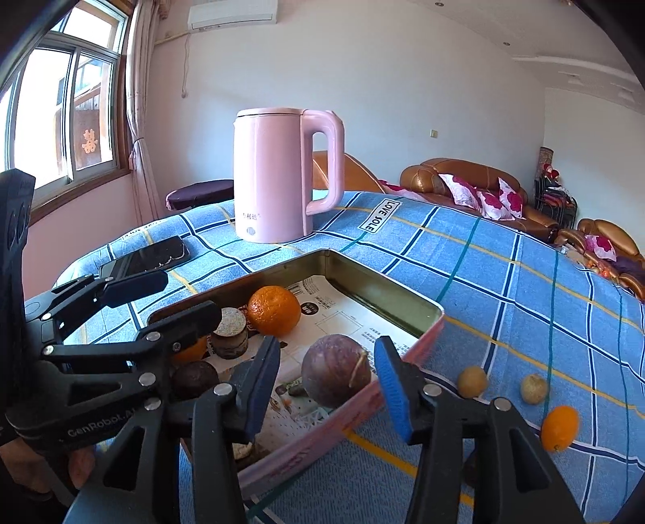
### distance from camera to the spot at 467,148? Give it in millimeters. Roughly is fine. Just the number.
2320

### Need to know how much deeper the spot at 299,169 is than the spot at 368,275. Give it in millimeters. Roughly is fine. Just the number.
111

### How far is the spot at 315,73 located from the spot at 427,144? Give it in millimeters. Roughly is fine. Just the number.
1374

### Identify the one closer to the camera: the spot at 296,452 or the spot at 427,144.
spot at 296,452

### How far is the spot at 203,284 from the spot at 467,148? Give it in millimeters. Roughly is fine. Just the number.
3172

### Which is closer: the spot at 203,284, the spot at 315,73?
spot at 203,284

